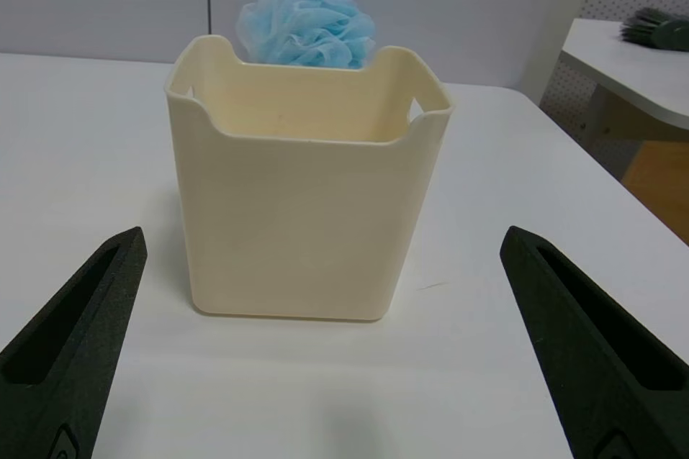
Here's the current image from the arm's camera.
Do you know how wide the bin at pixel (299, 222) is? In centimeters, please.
About 10.8 cm
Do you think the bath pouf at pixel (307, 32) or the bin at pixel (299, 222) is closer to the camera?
The bin
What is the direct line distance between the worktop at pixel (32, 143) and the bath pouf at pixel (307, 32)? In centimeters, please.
About 27.3 cm
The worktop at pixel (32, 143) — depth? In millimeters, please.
About 411 mm
